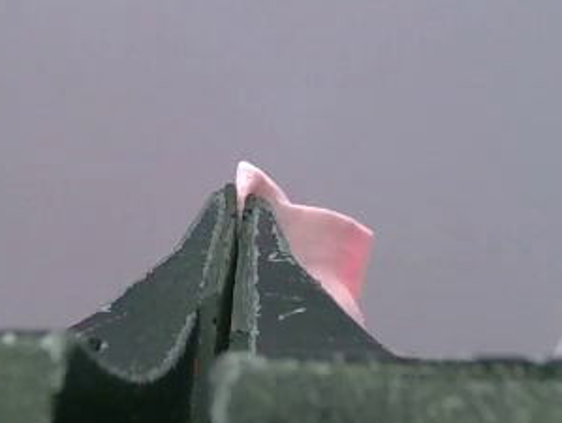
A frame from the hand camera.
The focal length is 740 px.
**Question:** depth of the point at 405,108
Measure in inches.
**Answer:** 31.4

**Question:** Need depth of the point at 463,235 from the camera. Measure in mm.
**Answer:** 918

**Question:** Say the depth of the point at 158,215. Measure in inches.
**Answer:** 29.0

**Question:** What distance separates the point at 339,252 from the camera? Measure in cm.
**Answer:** 22.4

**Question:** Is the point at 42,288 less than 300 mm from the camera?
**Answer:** No.

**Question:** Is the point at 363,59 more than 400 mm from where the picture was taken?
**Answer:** Yes.

